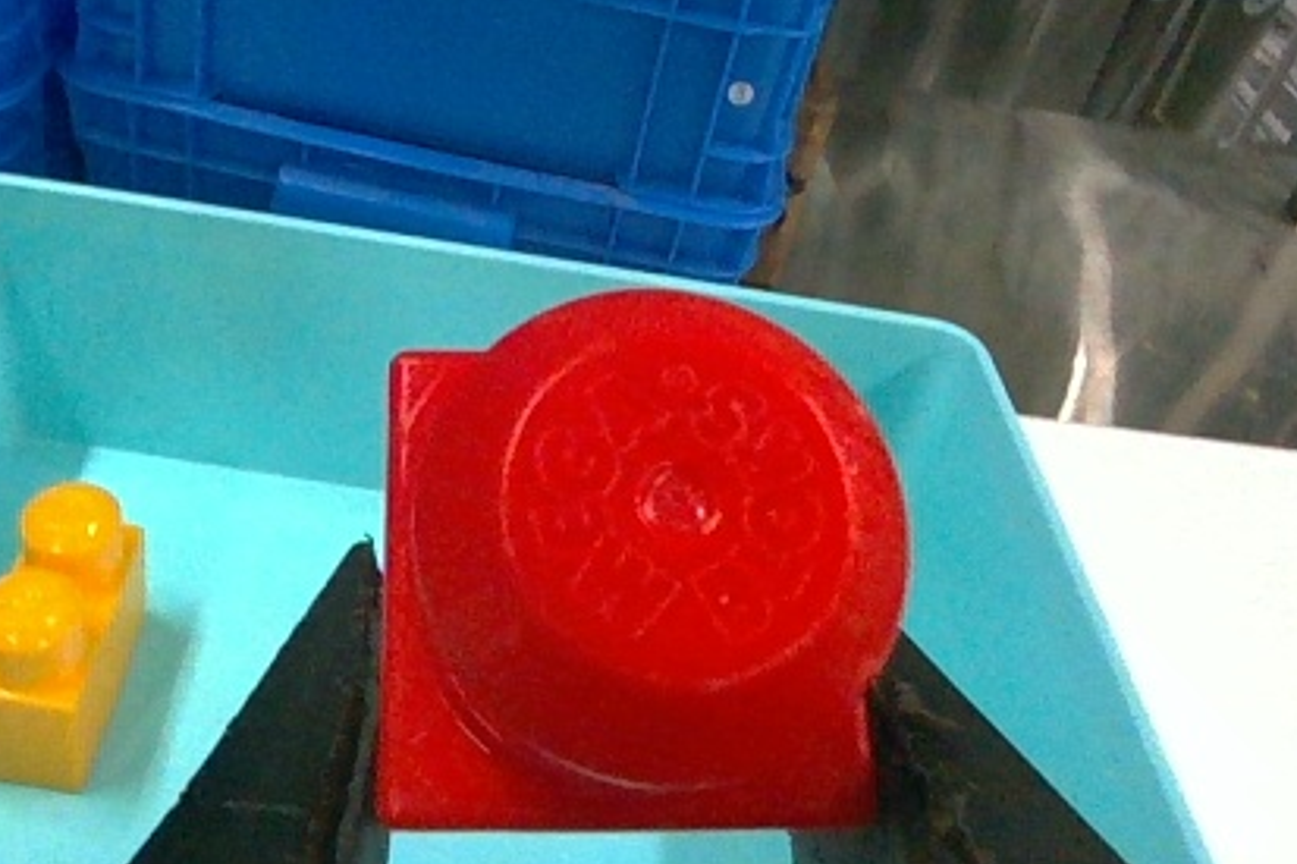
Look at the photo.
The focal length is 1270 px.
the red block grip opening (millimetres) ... 32
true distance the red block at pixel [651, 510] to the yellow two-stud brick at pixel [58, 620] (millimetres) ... 258
